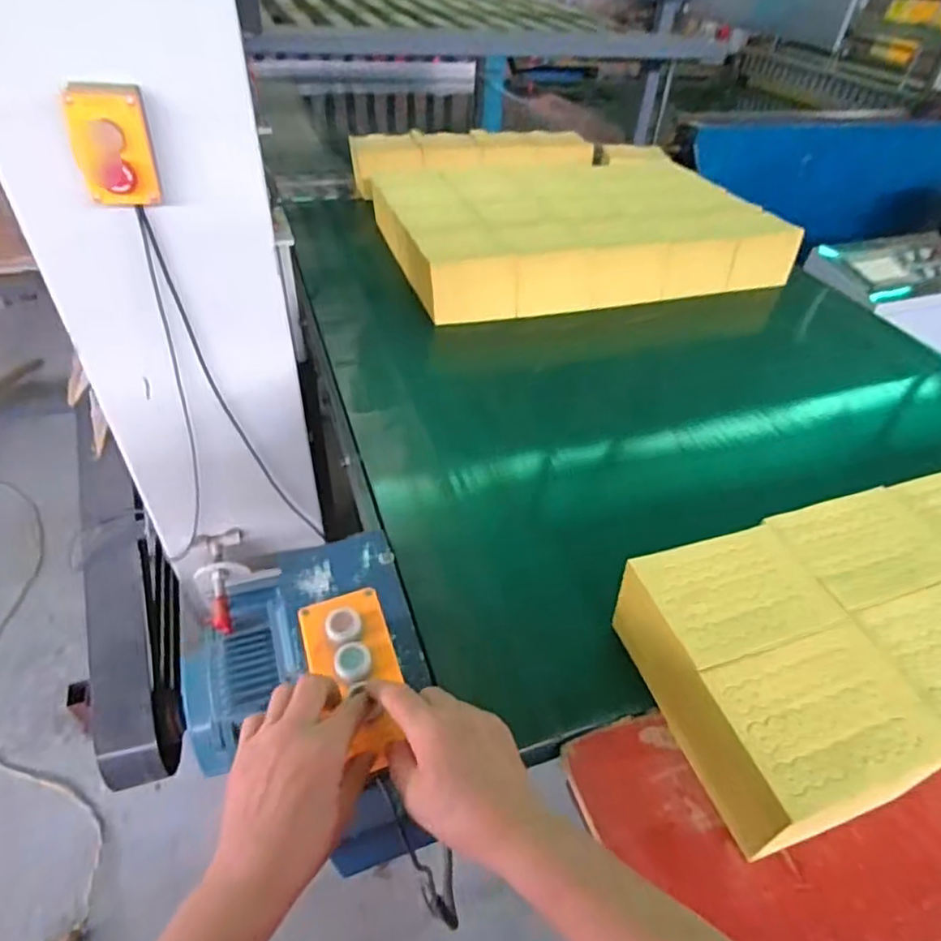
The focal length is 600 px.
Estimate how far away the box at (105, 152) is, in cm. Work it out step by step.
Endpoints: (98, 83), (125, 207)
True span ~ 14.4 cm
Span in pixels = sqrt((125 - 98)**2 + (207 - 83)**2) = 127 px
Depth = focal length * true span / span in pixels = 600 * 14.4 / 127 = 68.0 cm
